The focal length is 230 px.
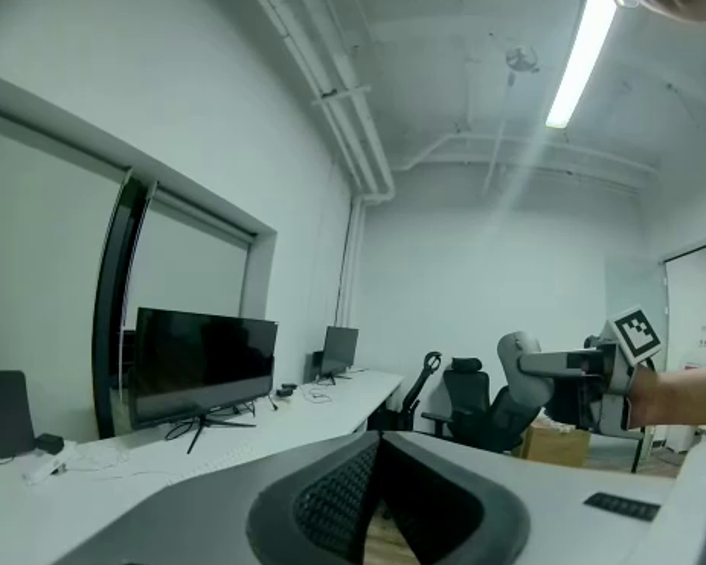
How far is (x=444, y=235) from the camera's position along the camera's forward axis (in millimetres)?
2541

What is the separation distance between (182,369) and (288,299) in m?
0.98

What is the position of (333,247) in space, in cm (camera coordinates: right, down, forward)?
(-19.3, -34.0, 226.1)

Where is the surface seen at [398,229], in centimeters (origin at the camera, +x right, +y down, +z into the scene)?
(53.3, -64.4, 272.3)

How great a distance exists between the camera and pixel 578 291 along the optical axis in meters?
1.92

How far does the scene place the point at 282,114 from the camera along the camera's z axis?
56.21 inches

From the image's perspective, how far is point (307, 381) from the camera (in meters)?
1.82

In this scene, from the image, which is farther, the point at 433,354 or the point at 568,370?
the point at 433,354

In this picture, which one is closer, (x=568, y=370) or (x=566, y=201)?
(x=568, y=370)

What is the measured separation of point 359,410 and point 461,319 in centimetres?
161.6

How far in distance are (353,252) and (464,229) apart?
4.267ft

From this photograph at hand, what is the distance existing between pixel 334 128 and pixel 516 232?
2.16 meters

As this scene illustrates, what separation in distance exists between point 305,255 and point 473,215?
6.472ft

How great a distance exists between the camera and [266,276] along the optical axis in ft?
4.62

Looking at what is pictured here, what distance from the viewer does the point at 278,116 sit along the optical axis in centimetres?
139.1

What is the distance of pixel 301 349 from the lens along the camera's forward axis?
1.74 metres

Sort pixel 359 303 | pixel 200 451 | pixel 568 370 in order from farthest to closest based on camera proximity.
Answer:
1. pixel 359 303
2. pixel 200 451
3. pixel 568 370

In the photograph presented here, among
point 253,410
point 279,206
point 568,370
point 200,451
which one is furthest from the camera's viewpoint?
point 279,206

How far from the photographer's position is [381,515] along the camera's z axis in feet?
3.40

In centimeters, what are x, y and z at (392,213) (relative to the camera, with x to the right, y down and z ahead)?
(47.0, -84.6, 279.1)

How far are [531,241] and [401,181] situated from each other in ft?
5.66

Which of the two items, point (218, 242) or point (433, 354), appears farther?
point (433, 354)

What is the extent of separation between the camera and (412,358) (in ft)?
7.75
